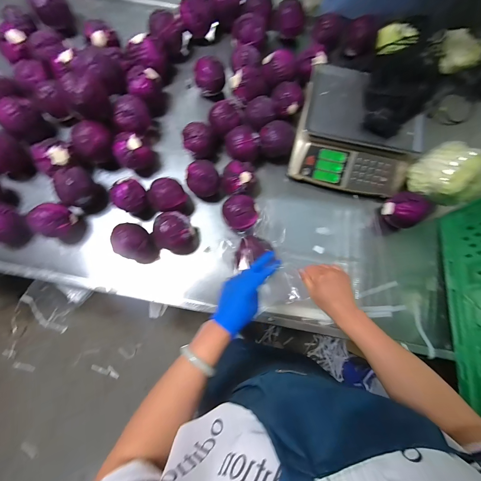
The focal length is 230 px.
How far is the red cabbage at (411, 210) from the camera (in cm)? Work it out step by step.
Edges: (380, 209), (435, 209)
Physical size ≈ 14.0 cm
Apparent size = 435 − 380 = 55 px
Depth = focal length × physical size / apparent size = 230 × 14.0 / 55 = 58.5 cm
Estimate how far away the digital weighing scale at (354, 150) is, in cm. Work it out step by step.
Edges: (298, 120), (422, 149)
Physical size ≈ 34.6 cm
Apparent size = √((422 − 298)² + (149 − 120)²) = 127 px
Depth = focal length × physical size / apparent size = 230 × 34.6 / 127 = 62.7 cm
